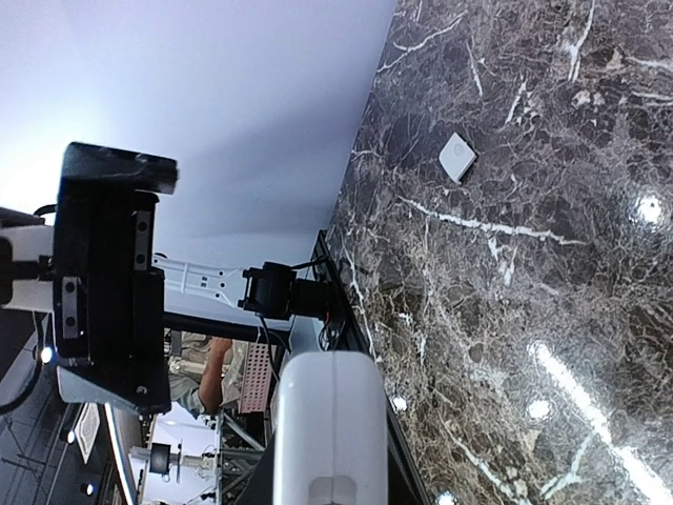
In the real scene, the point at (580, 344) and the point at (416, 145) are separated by 30.7cm, point to point.
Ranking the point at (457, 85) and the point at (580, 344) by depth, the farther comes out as the point at (457, 85).
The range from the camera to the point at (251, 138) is 66.8cm.
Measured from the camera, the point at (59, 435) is 342.1cm away.
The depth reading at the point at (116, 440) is 432.3cm.
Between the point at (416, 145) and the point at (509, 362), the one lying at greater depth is the point at (416, 145).
